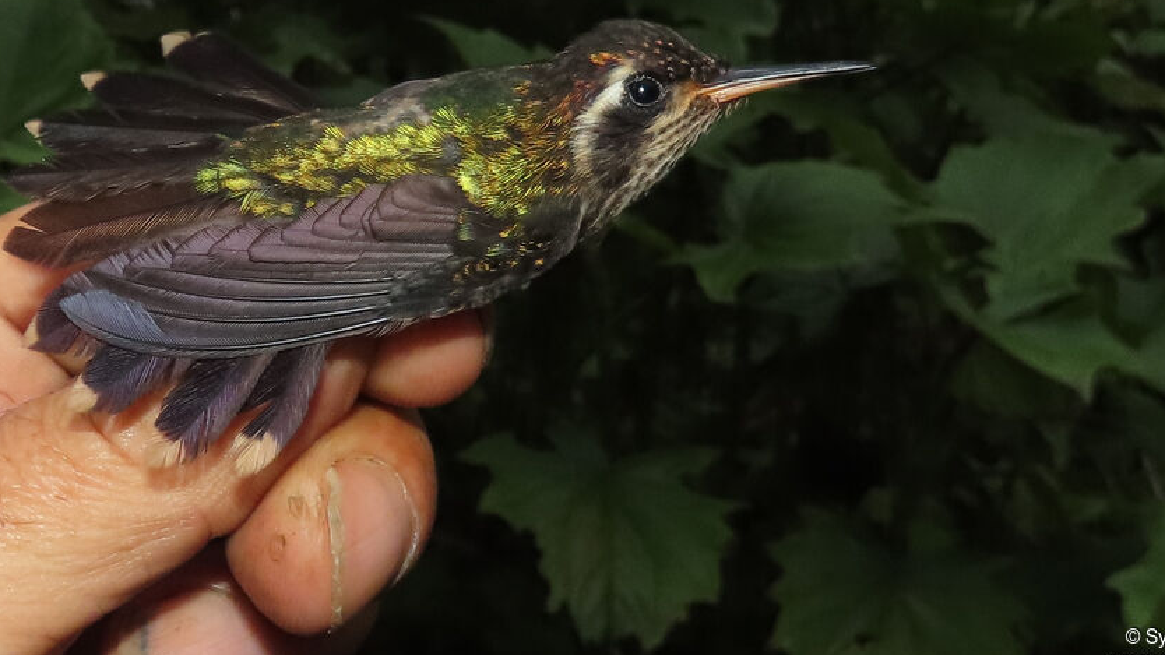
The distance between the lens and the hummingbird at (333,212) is 13 cm.
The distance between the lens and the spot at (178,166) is 13 cm.
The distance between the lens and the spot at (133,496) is 13 cm.
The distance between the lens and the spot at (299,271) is 13 cm.
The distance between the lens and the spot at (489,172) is 13 cm.
